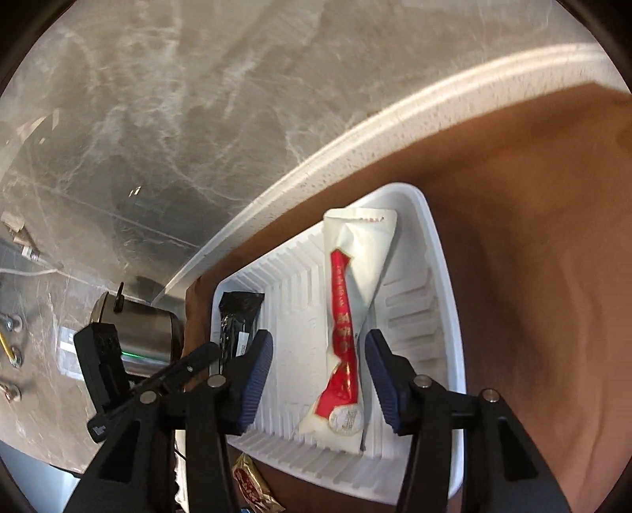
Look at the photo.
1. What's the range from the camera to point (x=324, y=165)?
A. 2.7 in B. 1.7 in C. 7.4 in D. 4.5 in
C. 7.4 in
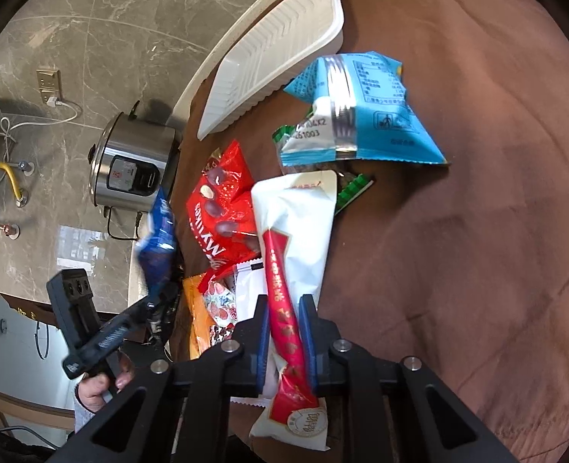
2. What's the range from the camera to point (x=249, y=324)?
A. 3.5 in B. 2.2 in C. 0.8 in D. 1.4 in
A. 3.5 in
